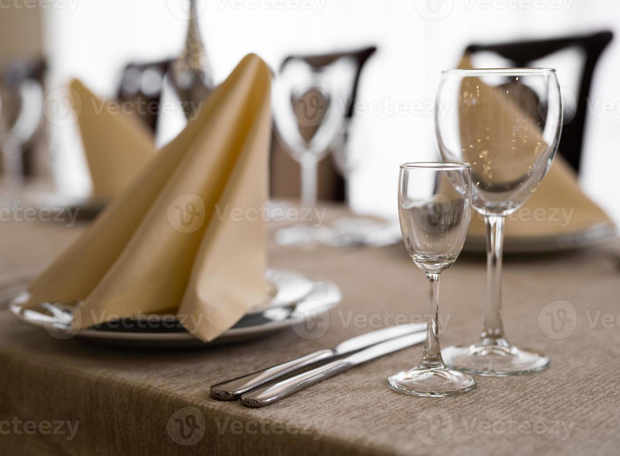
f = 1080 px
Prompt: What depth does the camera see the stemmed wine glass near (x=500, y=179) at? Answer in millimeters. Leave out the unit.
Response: 683

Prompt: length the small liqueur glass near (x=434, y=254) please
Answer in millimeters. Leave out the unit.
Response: 134

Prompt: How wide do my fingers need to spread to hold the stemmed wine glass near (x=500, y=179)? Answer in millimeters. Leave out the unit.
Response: 63

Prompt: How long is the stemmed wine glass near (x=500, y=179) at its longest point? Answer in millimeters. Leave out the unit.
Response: 191

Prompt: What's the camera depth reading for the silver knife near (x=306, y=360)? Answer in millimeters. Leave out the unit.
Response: 666

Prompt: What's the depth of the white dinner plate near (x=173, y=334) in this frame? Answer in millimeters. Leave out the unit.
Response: 689

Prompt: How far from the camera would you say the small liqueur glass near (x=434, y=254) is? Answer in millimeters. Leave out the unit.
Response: 632

